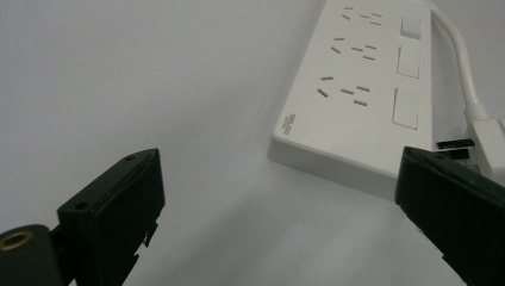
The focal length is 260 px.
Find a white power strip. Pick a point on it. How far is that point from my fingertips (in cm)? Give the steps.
Where the fingertips would meet: at (274, 160), depth ≈ 11.4 cm
White power strip: at (356, 113), depth ≈ 15.2 cm
Ahead = object depth - fingertip depth = 15.2 - 11.4 = 3.8 cm
Right of the fingertips ≈ 5.2 cm
Down from the fingertips ≈ -2.5 cm
Straight-line distance = √(ahead² + right² + down²) = √(3.8² + 5.2² + (-2.5)²) = 6.9 cm
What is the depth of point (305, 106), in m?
0.15
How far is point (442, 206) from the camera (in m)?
0.07
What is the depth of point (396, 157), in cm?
13.7
